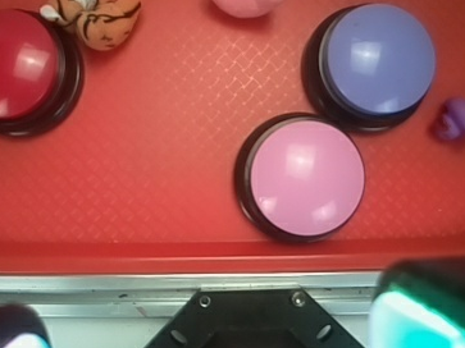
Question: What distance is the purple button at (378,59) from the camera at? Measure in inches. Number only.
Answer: 10

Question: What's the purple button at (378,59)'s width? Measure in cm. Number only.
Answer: 8

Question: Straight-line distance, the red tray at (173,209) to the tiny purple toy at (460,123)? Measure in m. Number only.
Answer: 0.20

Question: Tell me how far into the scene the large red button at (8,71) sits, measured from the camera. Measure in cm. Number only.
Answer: 26

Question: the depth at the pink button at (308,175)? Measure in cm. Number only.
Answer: 27

